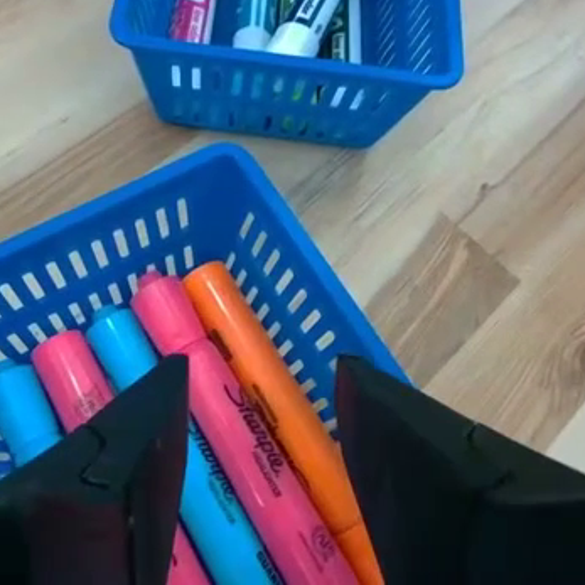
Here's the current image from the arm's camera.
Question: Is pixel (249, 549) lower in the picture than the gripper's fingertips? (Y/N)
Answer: Y

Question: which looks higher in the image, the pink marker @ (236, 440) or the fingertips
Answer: the fingertips

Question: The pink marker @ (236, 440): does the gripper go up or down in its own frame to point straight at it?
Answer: down

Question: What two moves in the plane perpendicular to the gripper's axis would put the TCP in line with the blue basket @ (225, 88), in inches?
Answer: left by 0.3 inches / up by 2.2 inches

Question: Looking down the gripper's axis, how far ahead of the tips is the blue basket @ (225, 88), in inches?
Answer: 4.2 inches

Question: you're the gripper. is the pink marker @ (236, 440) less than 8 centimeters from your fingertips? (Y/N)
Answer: Y

